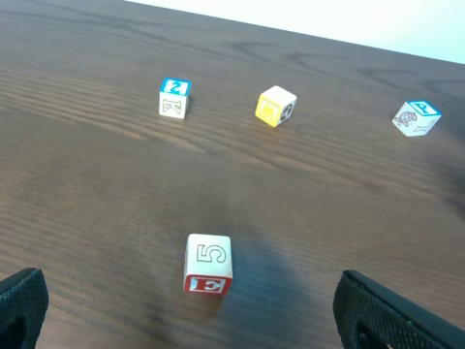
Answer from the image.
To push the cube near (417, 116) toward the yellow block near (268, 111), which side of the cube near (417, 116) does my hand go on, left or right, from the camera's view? Right.
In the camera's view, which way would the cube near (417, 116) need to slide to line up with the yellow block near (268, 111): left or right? Left.
